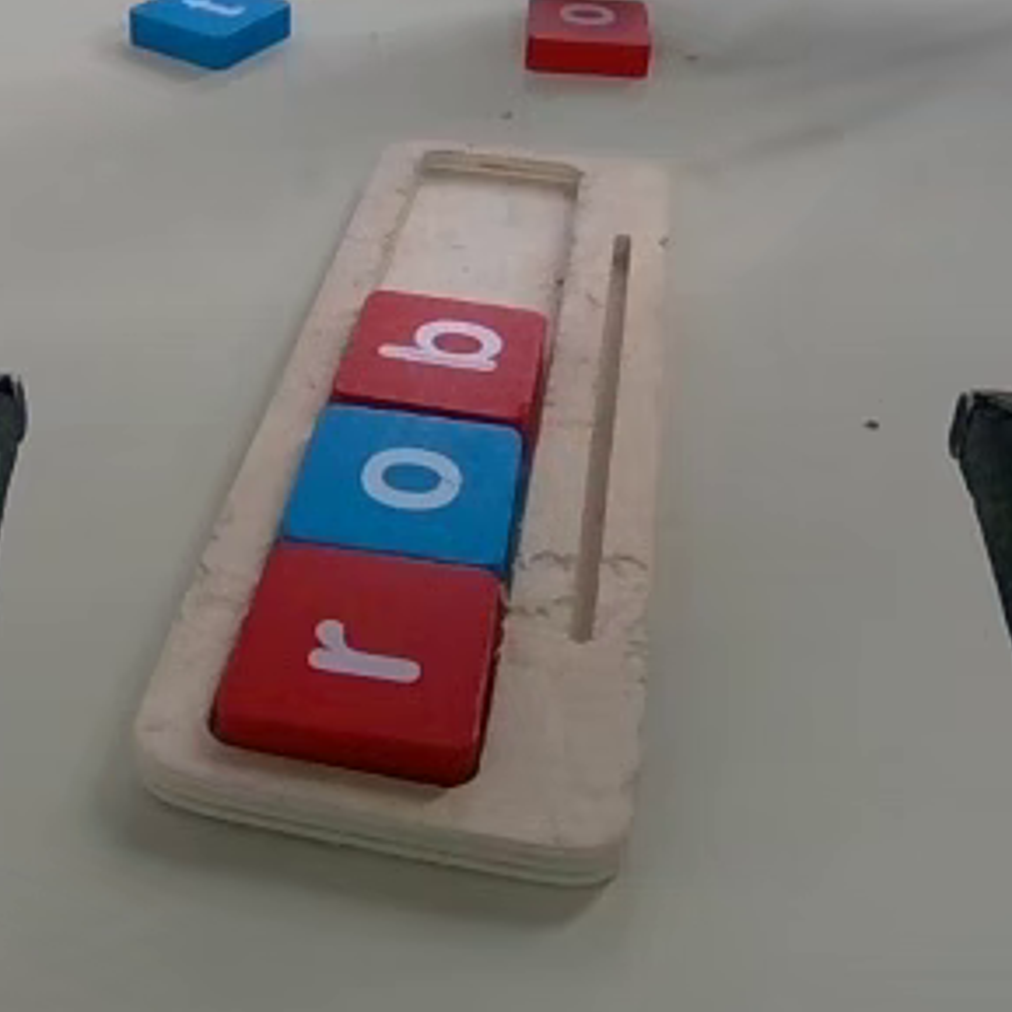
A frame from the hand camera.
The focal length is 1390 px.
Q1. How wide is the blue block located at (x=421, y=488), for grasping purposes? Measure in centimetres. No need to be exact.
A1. 3 cm

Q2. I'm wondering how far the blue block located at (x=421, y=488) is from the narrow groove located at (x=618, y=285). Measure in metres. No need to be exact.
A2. 0.08 m

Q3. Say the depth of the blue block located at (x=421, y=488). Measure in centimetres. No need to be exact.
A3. 21 cm

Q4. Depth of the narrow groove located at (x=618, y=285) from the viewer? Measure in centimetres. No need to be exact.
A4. 27 cm

